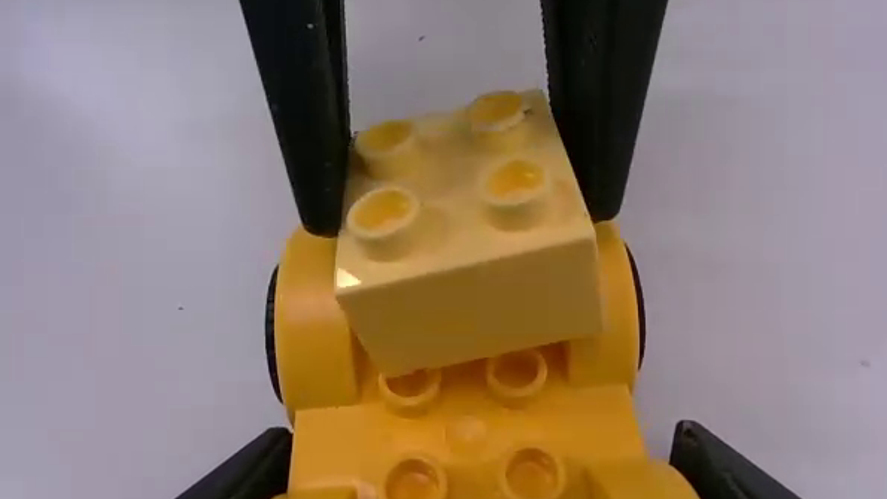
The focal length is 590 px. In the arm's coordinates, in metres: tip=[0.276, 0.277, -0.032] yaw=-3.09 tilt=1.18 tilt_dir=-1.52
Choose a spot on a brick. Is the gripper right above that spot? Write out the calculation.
Brick: pixel (465, 240)
Spot straight below the gripper: (483, 459)
Gap right in the image ~ -0.002 m
Gap up in the image ~ 0.012 m
Image right, in the arm's axes = (cos(yaw), sin(yaw)) = (cos(-3.09), sin(-3.09)) = (-0.999, -0.052)
Image up, in the arm's axes = (-sin(yaw), cos(yaw)) = (0.052, -0.999)
Move = gap right * image right + gap up * image up = -0.002 * (-0.999, -0.052) + 0.012 * (0.052, -0.999) = (0.003, -0.012) m
Goal = tip + move = (0.276, 0.277) + (0.003, -0.012) = (0.279, 0.265) m
Distance to move = sqrt(0.003**2 + (-0.012)**2) = 0.012 m
Lined up (within 0.02 m)? 0.012 < 0.02, so yes
